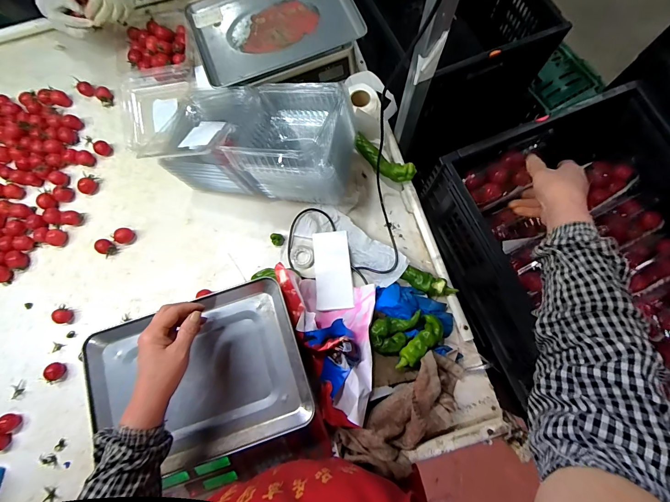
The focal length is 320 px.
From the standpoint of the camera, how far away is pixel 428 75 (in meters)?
0.514

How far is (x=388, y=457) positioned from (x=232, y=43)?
0.848 metres

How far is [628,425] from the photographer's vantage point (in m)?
0.253

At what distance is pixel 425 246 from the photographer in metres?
0.640

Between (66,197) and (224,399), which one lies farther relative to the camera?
(66,197)

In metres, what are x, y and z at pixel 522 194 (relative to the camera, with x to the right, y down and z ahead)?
(0.314, -0.095, 0.539)

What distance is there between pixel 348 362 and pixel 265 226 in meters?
0.330

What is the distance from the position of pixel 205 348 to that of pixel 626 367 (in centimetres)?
55.5

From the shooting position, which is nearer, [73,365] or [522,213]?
[522,213]

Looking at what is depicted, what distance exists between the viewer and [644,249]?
556mm

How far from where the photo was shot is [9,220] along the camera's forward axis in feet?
2.692

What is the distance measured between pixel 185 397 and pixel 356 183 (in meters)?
0.518

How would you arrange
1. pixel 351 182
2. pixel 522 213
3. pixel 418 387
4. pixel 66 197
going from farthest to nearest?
pixel 66 197
pixel 351 182
pixel 418 387
pixel 522 213

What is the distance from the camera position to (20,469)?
2.524ft

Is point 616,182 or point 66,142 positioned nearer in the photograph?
point 616,182

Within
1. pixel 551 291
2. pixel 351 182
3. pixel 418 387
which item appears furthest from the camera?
pixel 351 182

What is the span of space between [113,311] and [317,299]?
475 mm

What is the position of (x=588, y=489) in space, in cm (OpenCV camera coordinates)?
(17.8, 16.8, 22.6)

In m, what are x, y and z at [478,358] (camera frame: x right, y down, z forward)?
(0.267, 0.199, 0.597)

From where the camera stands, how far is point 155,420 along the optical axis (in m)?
0.439

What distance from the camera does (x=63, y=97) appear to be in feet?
2.722

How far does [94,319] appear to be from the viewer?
741 millimetres

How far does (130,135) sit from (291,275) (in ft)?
1.767
